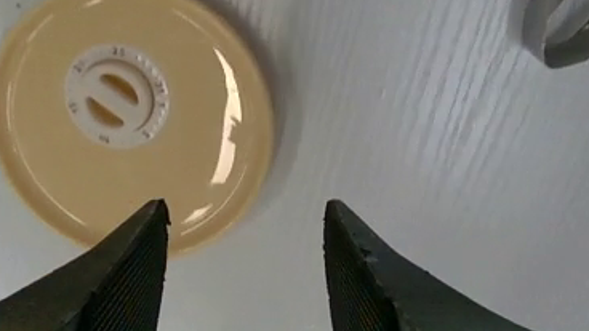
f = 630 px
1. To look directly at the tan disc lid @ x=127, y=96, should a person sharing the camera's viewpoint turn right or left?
left
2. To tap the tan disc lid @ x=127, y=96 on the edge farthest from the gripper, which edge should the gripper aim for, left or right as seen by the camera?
left
